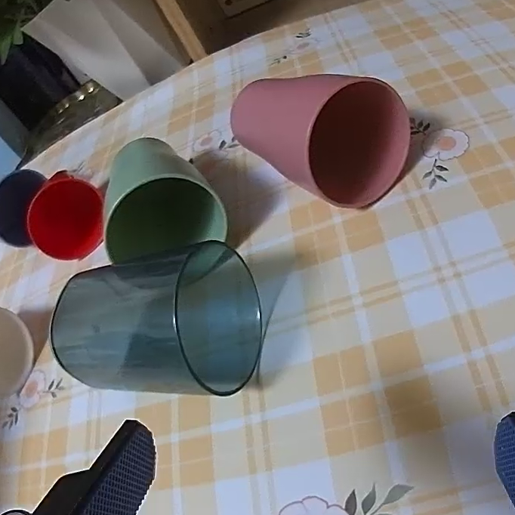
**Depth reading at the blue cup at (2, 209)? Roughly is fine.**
Roughly 34 cm.

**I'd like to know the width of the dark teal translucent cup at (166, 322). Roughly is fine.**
It's about 6 cm across.

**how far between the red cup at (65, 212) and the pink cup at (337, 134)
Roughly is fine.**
It comes to 22 cm.

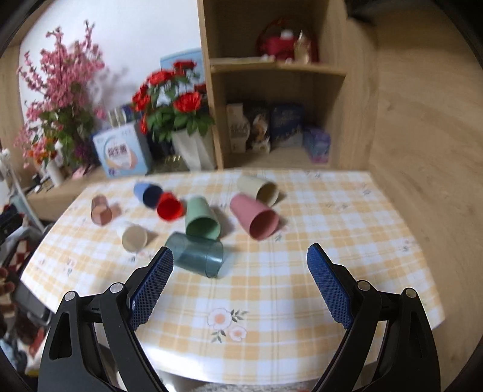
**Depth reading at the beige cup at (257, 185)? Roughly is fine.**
Roughly 43 cm.

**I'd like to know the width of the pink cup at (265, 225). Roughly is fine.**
It's about 6 cm across.

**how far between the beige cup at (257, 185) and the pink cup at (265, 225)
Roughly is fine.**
It comes to 10 cm.

